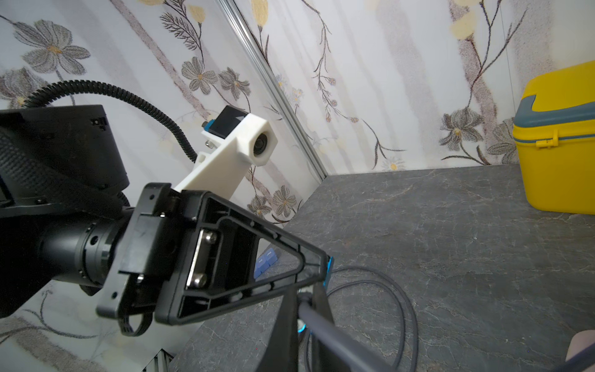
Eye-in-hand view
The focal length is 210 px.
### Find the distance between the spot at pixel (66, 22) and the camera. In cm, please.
About 47.5 cm.

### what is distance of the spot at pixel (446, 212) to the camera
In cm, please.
About 43.1 cm.

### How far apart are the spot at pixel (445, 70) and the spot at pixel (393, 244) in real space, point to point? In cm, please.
About 36.7 cm.

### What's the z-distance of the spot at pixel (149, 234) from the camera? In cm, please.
About 10.8 cm.

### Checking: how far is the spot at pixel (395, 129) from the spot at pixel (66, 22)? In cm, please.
About 83.9 cm.

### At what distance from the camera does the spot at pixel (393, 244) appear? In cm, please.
About 44.1 cm.

